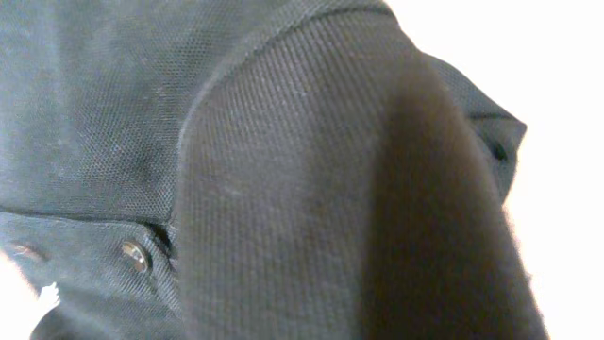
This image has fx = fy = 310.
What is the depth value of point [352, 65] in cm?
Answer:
6.1 cm.
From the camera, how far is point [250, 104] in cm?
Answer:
6.5 cm.
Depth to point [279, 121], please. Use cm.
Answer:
6.2 cm.
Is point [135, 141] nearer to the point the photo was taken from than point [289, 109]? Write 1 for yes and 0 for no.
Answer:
0
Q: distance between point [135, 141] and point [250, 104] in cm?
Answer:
9.4 cm.
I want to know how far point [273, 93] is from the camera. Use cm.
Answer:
6.3 cm.
